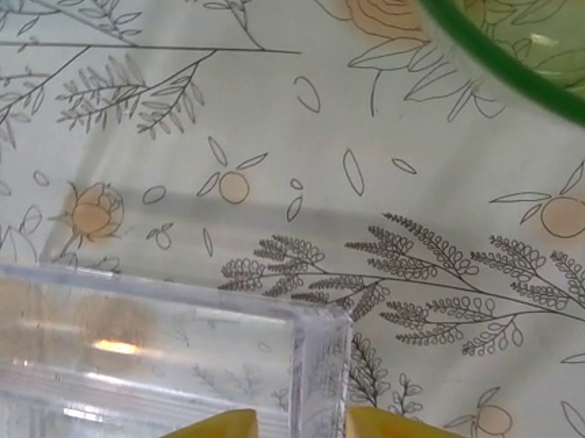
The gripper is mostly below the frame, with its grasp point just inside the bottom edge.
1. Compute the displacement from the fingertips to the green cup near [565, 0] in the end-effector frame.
Right: 6.4 cm, up: 6.8 cm and forward: 6.8 cm.
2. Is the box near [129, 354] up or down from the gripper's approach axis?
Down.
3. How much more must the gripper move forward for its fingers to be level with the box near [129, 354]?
About 7.2 cm.
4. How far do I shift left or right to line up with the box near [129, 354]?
Left: 5.6 cm.
